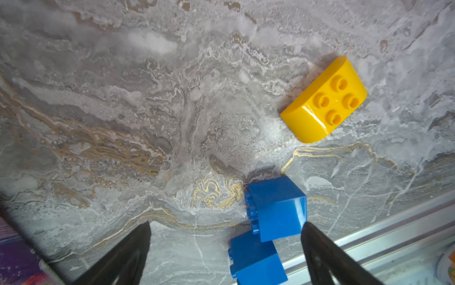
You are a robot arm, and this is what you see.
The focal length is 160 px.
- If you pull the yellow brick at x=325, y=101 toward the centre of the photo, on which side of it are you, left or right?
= left
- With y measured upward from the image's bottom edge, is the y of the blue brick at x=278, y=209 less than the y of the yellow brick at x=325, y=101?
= yes
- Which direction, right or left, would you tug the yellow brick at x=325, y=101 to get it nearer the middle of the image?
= left
